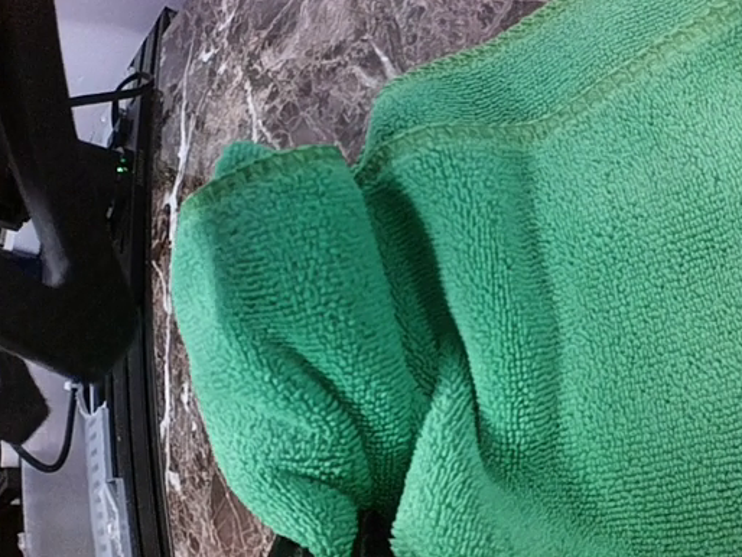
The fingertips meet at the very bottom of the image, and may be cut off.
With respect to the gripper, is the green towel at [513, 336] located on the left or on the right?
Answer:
right
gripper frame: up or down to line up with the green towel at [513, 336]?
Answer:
up
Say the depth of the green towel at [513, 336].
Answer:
81mm
